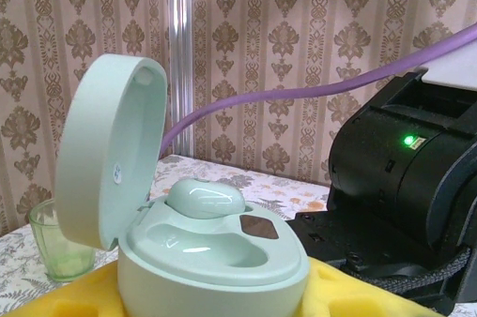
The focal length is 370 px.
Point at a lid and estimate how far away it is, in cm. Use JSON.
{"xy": [108, 144], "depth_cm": 7.3}
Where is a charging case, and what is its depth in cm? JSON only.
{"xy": [212, 282], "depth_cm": 6.8}
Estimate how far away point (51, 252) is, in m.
0.452
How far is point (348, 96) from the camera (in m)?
0.741
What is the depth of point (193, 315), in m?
0.069
